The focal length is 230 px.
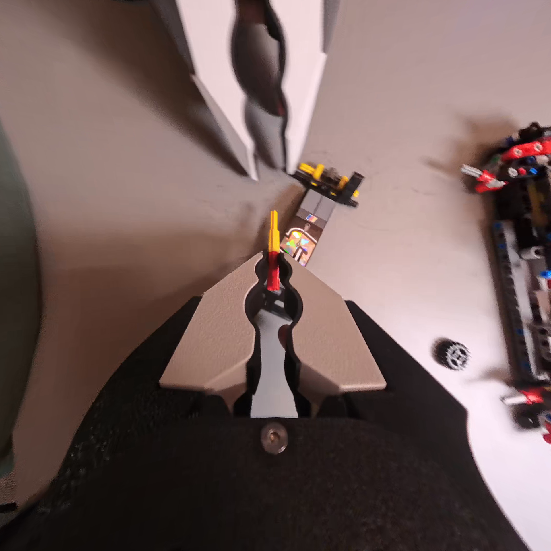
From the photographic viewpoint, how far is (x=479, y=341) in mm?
175

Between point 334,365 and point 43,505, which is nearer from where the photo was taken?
point 334,365

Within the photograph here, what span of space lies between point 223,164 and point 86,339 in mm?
156

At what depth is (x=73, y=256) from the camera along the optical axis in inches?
6.33

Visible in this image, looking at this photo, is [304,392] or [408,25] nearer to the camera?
[304,392]

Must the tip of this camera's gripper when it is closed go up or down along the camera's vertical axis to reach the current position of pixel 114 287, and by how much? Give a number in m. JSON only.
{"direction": "down", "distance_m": 0.023}

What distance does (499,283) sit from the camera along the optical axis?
0.590 ft

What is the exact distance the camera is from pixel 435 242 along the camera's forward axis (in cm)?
18.0

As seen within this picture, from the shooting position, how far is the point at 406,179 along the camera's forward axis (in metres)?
0.183

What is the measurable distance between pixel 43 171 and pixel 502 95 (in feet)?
1.201

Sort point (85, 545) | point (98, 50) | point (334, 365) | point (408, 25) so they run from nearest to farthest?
1. point (85, 545)
2. point (334, 365)
3. point (98, 50)
4. point (408, 25)

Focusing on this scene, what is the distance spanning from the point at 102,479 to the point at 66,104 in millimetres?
240

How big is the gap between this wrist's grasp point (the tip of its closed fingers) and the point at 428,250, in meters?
0.121

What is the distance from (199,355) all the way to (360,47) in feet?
0.858

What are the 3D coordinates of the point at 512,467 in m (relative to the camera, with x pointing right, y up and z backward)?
(0.172, -0.139, -0.167)

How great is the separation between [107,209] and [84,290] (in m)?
0.059

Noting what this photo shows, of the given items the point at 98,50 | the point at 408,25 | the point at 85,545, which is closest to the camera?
the point at 85,545

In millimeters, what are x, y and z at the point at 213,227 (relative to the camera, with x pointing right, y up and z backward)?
(-45, 35, -169)

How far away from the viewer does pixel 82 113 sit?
17.0 centimetres

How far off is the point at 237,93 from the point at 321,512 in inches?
6.62

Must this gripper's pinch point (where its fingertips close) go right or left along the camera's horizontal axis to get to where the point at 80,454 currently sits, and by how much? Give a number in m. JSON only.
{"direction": "left", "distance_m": 0.042}

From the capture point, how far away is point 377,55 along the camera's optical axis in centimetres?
19.1

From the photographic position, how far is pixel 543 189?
6.48 inches

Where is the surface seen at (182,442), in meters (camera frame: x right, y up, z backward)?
(-0.019, -0.035, -0.049)

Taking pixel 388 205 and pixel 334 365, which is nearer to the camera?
pixel 334 365

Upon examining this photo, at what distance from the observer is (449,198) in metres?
0.184

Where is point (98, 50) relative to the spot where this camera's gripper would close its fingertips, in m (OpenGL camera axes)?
(-0.135, 0.156, -0.023)
